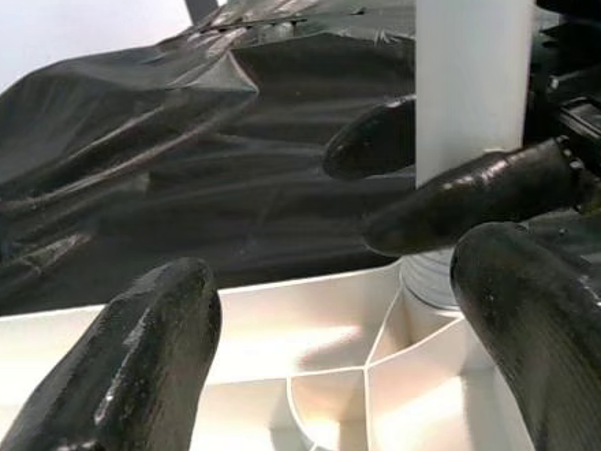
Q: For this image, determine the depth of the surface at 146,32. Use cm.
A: Looks like 73.1 centimetres.
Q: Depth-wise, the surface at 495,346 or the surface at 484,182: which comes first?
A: The surface at 495,346 is nearer.
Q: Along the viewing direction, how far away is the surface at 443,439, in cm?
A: That's 20.7 centimetres.
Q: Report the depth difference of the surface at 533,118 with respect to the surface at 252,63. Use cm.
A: -30.6 centimetres.
